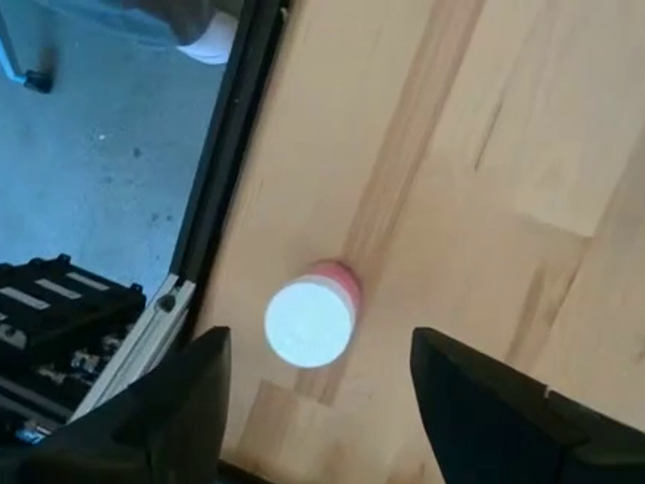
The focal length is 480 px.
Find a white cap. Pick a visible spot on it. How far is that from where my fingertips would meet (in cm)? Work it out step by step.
Where the fingertips would meet: at (330, 344), depth ≈ 10.9 cm
White cap: at (310, 318), depth ≈ 20.8 cm
Ahead = object depth - fingertip depth = 20.8 - 10.9 = 9.9 cm
Right of the fingertips ≈ 0.1 cm
Down from the fingertips ≈ 0.5 cm
Distance = sqrt(ahead^2 + right^2 + down^2) = sqrt(9.9^2 + 0.1^2 + 0.5^2) = 9.9 cm
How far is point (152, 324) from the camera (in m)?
0.290
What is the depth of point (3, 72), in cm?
123.7
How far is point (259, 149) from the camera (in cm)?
28.6
